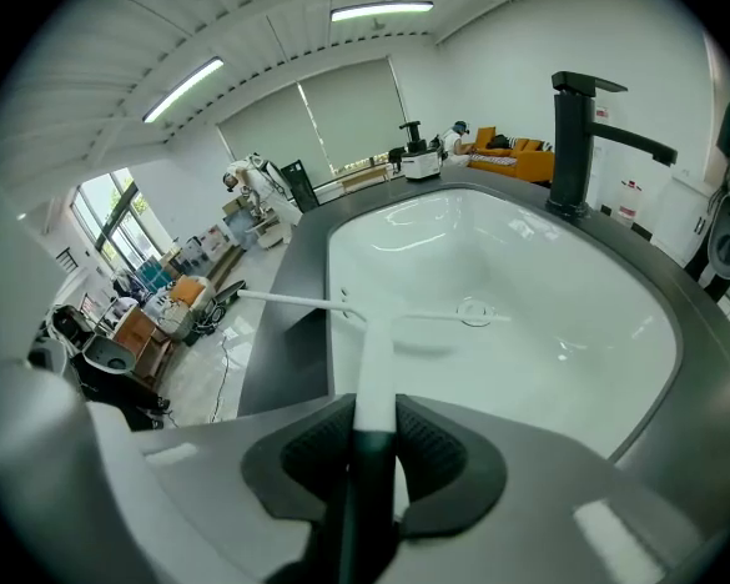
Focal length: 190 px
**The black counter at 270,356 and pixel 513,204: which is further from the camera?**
pixel 513,204

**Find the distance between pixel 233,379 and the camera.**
1.2 meters

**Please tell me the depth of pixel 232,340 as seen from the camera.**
1.5 meters

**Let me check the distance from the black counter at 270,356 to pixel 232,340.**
1.8 meters

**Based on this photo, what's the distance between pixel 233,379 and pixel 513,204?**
1.7 meters

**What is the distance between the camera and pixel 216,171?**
3.0 meters

